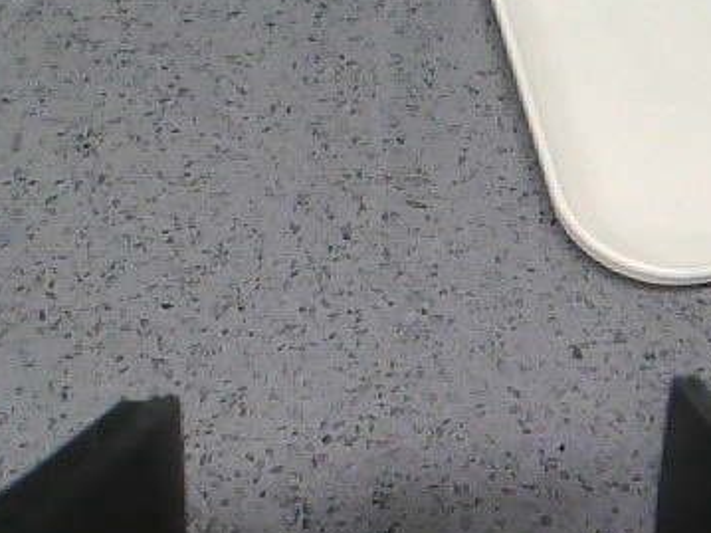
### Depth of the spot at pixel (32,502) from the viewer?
Approx. 0.090 meters.

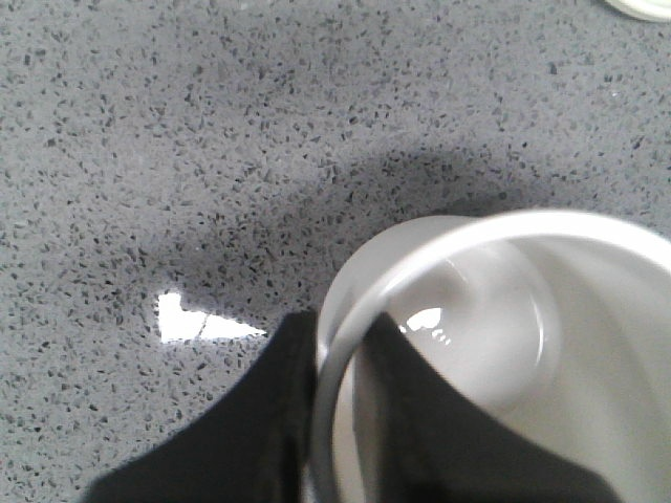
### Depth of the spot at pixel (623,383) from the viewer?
Approx. 0.150 meters.

